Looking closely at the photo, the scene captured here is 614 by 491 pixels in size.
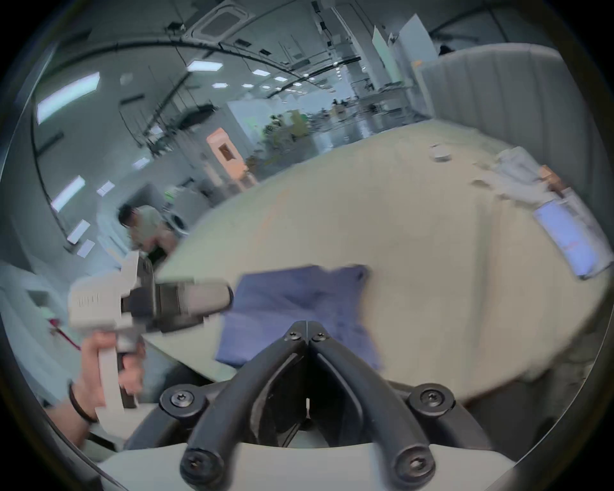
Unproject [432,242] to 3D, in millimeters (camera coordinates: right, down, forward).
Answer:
(199, -6, 245)

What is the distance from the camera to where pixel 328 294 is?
264 millimetres

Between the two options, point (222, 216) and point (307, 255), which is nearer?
point (307, 255)

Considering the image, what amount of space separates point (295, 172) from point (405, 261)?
32.27 inches

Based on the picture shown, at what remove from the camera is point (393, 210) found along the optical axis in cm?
34.1

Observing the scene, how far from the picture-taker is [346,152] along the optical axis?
761mm

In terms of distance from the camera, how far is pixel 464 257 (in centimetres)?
19.6

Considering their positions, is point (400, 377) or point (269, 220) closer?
point (400, 377)

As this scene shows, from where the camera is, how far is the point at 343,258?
32.3 cm

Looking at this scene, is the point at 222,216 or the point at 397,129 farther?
the point at 222,216

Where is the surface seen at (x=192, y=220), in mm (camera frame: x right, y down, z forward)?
(-1860, -411, 2564)

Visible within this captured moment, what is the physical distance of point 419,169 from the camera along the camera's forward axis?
0.39 m

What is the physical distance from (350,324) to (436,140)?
2.162 ft

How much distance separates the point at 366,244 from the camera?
0.32 meters

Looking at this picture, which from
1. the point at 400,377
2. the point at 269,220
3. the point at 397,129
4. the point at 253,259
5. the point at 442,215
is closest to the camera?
the point at 400,377

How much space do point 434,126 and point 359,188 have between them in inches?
21.79

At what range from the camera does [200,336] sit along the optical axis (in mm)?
347

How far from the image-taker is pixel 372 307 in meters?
0.23

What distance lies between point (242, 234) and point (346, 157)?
0.53 metres

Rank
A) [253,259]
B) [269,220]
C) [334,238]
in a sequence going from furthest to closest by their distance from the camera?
[269,220]
[253,259]
[334,238]

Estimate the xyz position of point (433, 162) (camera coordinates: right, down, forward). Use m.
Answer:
(0.343, -0.225, 0.382)

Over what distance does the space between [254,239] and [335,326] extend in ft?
1.36

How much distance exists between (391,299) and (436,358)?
0.10 meters
